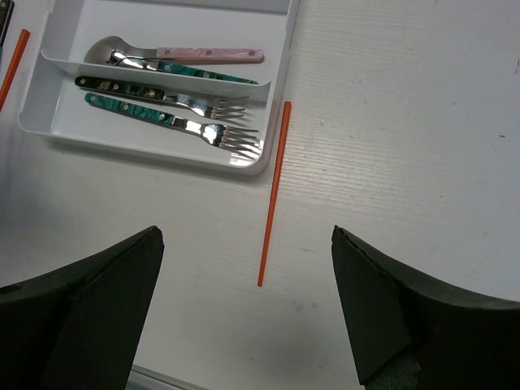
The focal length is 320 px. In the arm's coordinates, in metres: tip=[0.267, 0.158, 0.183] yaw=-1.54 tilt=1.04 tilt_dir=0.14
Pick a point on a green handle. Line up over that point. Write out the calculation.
Green handle: at (165, 67)
Spot straight below the gripper: (285, 241)
Offset right in the image ≈ -0.126 m
Offset up in the image ≈ 0.186 m
Image right, in the arm's axes = (cos(yaw), sin(yaw)) = (cos(-1.54), sin(-1.54)) = (0.031, -1.000)
Image up, in the arm's axes = (-sin(yaw), cos(yaw)) = (1.000, 0.031)
Move = offset right * image right + offset up * image up = -0.126 * (0.031, -1.000) + 0.186 * (1.000, 0.031) = (0.182, 0.132) m
Target = tip + move = (0.267, 0.158) + (0.182, 0.132) = (0.449, 0.290) m
Length of the move = sqrt(0.182^2 + 0.132^2) = 0.225 m
Lined up before the move (within 0.02 m)? 0.225 >= 0.02, so no
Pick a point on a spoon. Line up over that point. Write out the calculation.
Spoon: at (109, 49)
Spot straight below the gripper: (285, 241)
Offset right in the image ≈ -0.198 m
Offset up in the image ≈ 0.216 m
Image right, in the arm's axes = (cos(yaw), sin(yaw)) = (cos(-1.54), sin(-1.54)) = (0.031, -1.000)
Image up, in the arm's axes = (-sin(yaw), cos(yaw)) = (1.000, 0.031)
Move = offset right * image right + offset up * image up = -0.198 * (0.031, -1.000) + 0.216 * (1.000, 0.031) = (0.210, 0.205) m
Target = tip + move = (0.267, 0.158) + (0.210, 0.205) = (0.477, 0.363) m
Length of the move = sqrt(0.210^2 + 0.205^2) = 0.293 m
Lined up before the move (within 0.02 m)? 0.293 >= 0.02, so no
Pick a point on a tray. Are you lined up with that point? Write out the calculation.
Tray: at (54, 111)
Spot straight below the gripper: (285, 241)
Offset right in the image ≈ -0.271 m
Offset up in the image ≈ 0.149 m
Image right, in the arm's axes = (cos(yaw), sin(yaw)) = (cos(-1.54), sin(-1.54)) = (0.031, -1.000)
Image up, in the arm's axes = (-sin(yaw), cos(yaw)) = (1.000, 0.031)
Move = offset right * image right + offset up * image up = -0.271 * (0.031, -1.000) + 0.149 * (1.000, 0.031) = (0.141, 0.276) m
Target = tip + move = (0.267, 0.158) + (0.141, 0.276) = (0.408, 0.434) m
Length of the move = sqrt(0.141^2 + 0.276^2) = 0.310 m
Lined up (within 0.02 m)? 0.310 >= 0.02, so no
